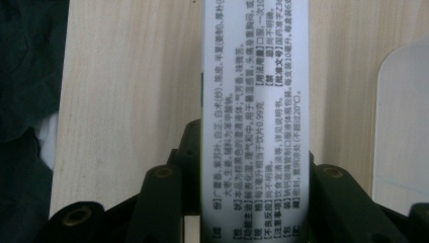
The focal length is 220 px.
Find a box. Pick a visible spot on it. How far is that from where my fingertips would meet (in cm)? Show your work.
Where the fingertips would meet: pixel (231, 138), depth ≈ 11.2 cm
Box: pixel (253, 102), depth ≈ 6.4 cm
Forward = object depth − fingertip depth = 6.4 − 11.2 = -4.8 cm
Right of the fingertips ≈ 0.3 cm
Down from the fingertips ≈ -1.4 cm
Total distance = √(forward² + right² + down²) = √((-4.8)² + 0.3² + (-1.4)²) = 5.0 cm
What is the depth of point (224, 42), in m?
0.064
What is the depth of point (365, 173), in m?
0.149
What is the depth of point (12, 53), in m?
0.206
